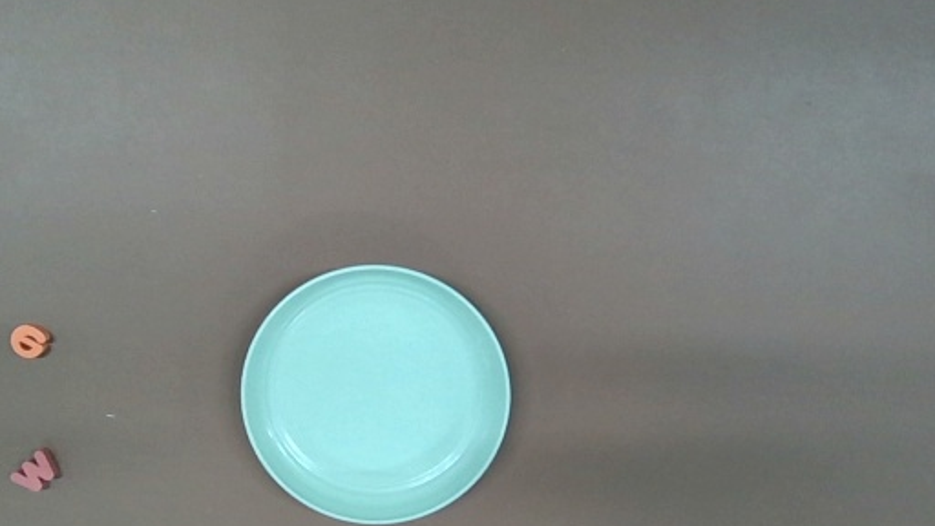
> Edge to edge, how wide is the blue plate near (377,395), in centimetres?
19.8 cm
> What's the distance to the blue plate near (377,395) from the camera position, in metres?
0.541 m
